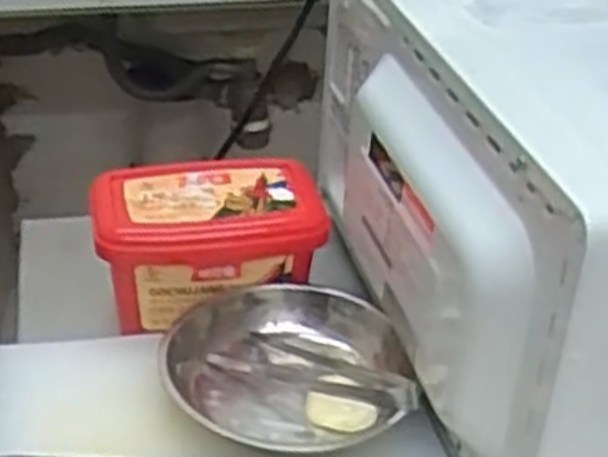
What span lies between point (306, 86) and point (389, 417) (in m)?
1.253

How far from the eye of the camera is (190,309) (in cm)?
70.8

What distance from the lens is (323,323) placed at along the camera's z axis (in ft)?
2.276

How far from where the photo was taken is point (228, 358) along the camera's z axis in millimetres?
675

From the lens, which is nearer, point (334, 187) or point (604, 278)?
point (604, 278)

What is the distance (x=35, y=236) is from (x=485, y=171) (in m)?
0.438

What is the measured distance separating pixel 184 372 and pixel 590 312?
29.4cm

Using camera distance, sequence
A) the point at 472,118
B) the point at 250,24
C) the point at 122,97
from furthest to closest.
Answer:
the point at 122,97 → the point at 250,24 → the point at 472,118

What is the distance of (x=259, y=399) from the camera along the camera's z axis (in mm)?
658

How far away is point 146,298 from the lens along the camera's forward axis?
2.305 feet

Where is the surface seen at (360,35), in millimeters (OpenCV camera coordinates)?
(39, -134, 726)

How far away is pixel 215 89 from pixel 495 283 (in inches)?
45.15

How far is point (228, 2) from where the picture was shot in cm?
130.0

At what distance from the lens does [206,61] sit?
1573 millimetres

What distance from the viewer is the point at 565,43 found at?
0.628m

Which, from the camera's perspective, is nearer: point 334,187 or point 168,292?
point 168,292

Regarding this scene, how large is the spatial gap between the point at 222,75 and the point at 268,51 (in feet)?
0.504

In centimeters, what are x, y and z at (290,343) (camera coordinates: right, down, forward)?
(-0.9, 7.6, 69.0)

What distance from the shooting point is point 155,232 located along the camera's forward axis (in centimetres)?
68.7

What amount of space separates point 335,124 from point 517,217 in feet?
1.051

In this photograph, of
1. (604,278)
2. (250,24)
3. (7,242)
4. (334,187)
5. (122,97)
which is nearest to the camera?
(604,278)

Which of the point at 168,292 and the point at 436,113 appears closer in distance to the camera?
the point at 436,113

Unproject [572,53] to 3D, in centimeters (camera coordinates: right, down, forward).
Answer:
(15.2, -10.0, 60.8)
